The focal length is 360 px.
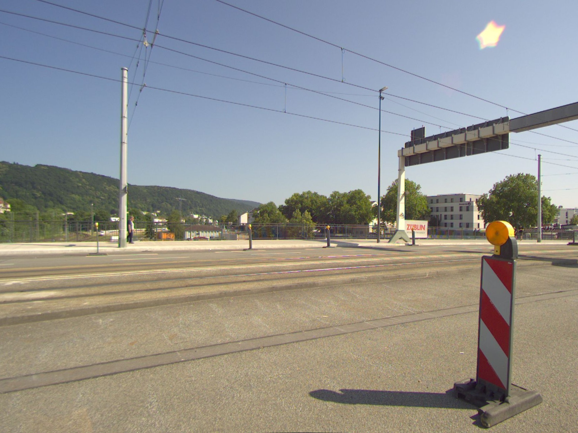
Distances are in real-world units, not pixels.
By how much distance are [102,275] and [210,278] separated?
2.39 metres

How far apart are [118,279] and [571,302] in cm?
877

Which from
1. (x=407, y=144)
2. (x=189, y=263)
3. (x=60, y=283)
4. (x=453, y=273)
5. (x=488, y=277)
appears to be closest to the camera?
(x=488, y=277)

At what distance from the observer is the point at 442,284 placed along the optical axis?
7708 mm

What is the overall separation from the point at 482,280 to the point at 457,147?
84.1ft

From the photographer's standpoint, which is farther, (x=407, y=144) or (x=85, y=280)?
(x=407, y=144)

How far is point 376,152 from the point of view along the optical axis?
95.6ft

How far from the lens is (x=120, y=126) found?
66.9 feet

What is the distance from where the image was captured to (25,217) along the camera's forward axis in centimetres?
2217

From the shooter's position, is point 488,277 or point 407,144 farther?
point 407,144

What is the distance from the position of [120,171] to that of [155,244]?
4354 mm

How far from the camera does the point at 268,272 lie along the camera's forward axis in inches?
323

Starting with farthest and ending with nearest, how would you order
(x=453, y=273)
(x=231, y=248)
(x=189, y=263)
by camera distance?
(x=231, y=248) → (x=189, y=263) → (x=453, y=273)

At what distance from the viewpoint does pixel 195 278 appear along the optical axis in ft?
24.5

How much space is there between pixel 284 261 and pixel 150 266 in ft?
11.6

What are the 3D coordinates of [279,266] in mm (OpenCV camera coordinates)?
(-252, 1267, 9382)

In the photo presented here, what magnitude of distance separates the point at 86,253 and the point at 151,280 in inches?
411

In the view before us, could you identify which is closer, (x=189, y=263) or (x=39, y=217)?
(x=189, y=263)

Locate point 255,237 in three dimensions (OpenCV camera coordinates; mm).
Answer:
(-2501, 1573, 26970)

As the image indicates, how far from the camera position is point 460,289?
7.32m

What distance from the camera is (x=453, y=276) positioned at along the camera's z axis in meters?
8.71

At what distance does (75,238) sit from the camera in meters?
23.3

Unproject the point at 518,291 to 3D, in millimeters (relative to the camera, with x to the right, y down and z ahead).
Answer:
(4812, 1508, 7217)
